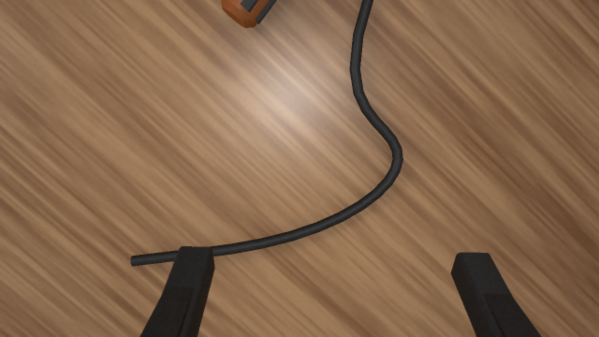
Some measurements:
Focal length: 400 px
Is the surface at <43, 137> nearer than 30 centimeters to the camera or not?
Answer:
yes
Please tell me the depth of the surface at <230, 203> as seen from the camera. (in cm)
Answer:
21.1
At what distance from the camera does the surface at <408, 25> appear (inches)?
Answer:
8.1
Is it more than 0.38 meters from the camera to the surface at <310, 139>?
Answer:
no
